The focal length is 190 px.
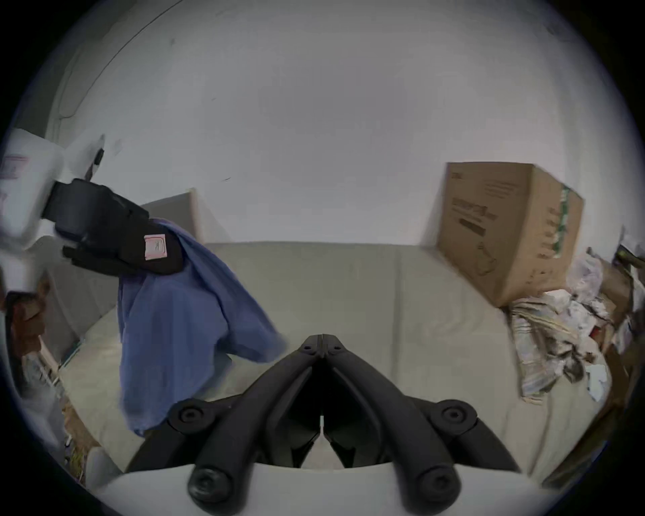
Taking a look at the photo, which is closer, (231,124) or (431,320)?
(431,320)

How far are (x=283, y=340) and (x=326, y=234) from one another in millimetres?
724

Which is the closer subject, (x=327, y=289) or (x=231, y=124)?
(x=327, y=289)

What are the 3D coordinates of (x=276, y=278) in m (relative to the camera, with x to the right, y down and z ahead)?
(-0.172, 0.075, 0.704)

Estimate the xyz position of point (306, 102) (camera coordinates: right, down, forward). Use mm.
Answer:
(-84, -804, 771)

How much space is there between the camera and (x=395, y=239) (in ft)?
3.41

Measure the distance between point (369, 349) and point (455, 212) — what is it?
32.34 inches

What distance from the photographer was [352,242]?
1.07m

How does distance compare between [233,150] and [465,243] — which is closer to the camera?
[465,243]

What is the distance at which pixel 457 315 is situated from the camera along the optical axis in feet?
1.55

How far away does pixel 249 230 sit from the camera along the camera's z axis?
1088 mm

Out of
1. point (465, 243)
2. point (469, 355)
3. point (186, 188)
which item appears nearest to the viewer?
point (469, 355)

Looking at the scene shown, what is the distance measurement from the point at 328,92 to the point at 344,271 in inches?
35.55

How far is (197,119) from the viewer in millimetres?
809

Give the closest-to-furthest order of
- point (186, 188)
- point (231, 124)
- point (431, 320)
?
point (431, 320) < point (231, 124) < point (186, 188)

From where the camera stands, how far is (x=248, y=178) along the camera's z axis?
3.165ft

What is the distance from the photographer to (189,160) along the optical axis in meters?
0.92

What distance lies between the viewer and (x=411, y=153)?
83.6cm

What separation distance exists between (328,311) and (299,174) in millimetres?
734

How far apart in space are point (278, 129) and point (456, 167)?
37.10 inches

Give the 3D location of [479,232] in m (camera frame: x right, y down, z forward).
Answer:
(0.643, -0.106, 0.603)

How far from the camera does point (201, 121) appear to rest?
2.681ft

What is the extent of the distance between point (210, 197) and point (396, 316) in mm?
1182
